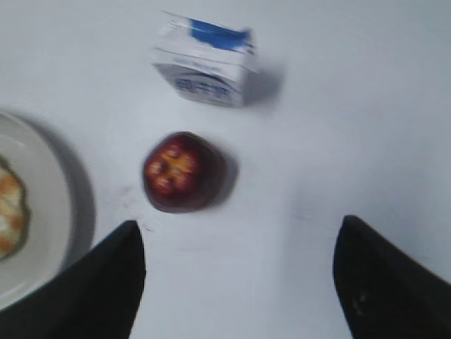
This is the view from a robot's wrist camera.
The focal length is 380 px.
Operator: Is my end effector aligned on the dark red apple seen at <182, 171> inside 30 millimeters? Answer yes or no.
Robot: No.
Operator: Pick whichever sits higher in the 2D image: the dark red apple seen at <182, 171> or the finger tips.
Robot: The dark red apple seen at <182, 171>.
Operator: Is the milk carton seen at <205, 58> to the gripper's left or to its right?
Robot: Left.
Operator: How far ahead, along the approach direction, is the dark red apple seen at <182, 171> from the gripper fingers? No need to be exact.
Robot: 15 centimeters.
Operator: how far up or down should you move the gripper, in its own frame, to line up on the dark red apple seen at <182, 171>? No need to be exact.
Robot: Down by 4 centimeters.
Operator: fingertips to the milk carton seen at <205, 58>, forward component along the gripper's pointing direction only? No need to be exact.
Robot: 17 centimeters.
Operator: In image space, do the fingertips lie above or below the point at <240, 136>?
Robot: Below.
